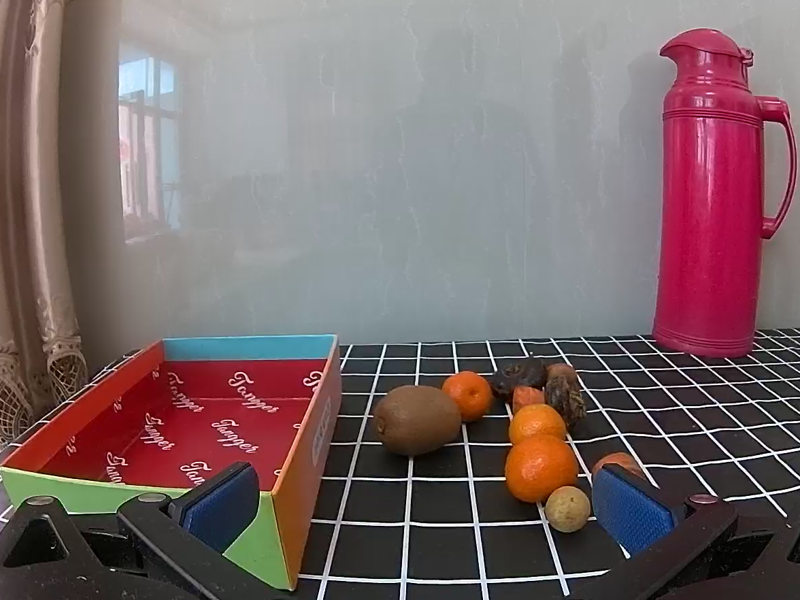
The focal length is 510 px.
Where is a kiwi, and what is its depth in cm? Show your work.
Pixel: (418, 420)
Edge pixels: (379, 437), (452, 400)
Apparent size = √((452 - 379)² + (437 - 400)²) = 82 px
Real size ≈ 5.6 cm
Depth = focal length × real size / apparent size = 510 × 5.6 / 82 = 34.8 cm
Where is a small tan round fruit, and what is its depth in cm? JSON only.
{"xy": [569, 506], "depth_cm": 24.8}
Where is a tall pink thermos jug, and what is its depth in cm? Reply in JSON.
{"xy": [717, 224], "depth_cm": 48.3}
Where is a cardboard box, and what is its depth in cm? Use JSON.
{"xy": [188, 408], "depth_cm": 40.4}
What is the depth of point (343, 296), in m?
0.608
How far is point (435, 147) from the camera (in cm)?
56.2
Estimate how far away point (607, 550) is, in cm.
24.1
